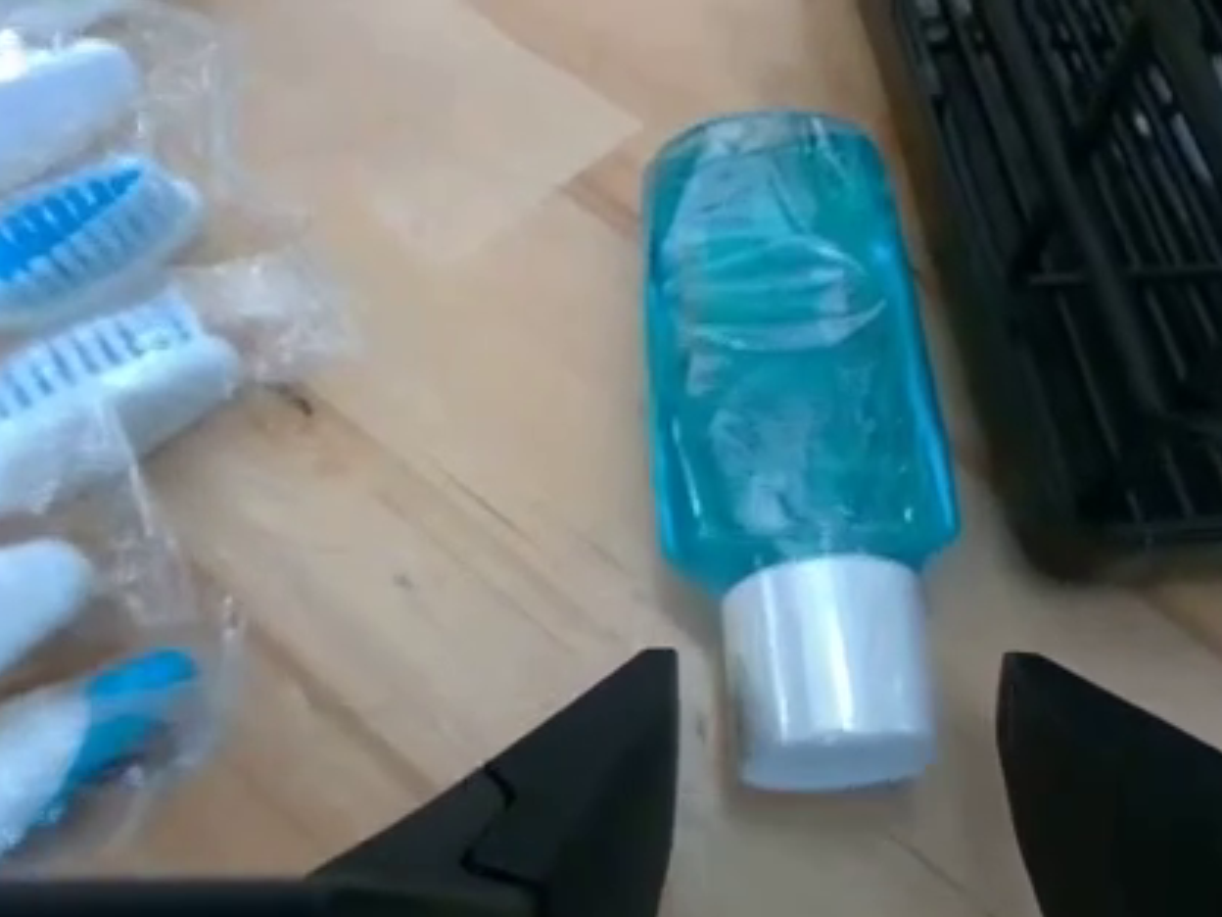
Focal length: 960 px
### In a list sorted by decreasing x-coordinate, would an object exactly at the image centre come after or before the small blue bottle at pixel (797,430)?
after

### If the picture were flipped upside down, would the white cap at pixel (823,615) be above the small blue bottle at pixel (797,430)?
yes

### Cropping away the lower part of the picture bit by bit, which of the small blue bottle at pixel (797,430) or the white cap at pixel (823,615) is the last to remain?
the small blue bottle

